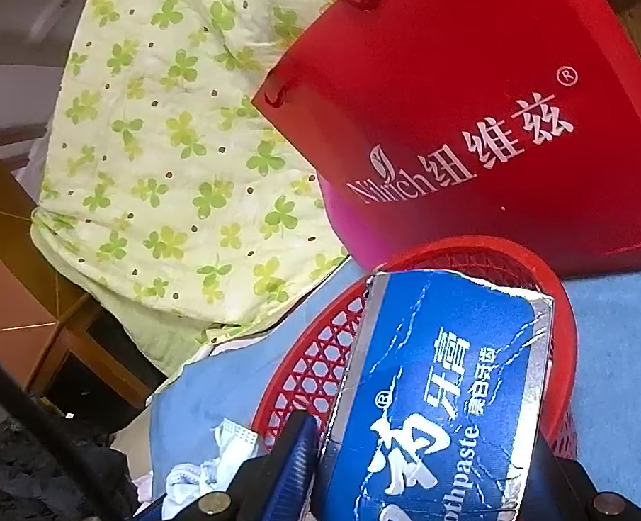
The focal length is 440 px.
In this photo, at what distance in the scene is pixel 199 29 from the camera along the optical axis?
43.26 inches

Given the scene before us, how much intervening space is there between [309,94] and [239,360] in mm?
735

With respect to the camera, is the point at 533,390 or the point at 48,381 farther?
the point at 48,381

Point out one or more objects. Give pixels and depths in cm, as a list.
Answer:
- blue toothpaste box (435, 428): 9.6 cm

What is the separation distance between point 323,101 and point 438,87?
0.100m

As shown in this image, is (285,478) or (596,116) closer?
(285,478)

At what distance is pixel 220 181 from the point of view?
1217 millimetres

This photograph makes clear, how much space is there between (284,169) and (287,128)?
764 mm

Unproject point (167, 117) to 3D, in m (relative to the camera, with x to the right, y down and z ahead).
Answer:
(-0.462, -0.421, 1.183)

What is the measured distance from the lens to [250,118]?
1.161m

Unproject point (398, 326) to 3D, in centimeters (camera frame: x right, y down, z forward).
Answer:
(2.1, 1.8, 11.4)

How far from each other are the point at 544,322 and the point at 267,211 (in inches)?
43.82

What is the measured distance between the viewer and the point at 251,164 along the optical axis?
3.922 ft

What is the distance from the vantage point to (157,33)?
111.3 cm

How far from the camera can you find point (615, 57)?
8.48 inches

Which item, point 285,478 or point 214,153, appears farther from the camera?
point 214,153

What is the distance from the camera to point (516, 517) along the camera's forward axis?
0.079 m

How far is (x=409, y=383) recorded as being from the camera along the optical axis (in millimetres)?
104
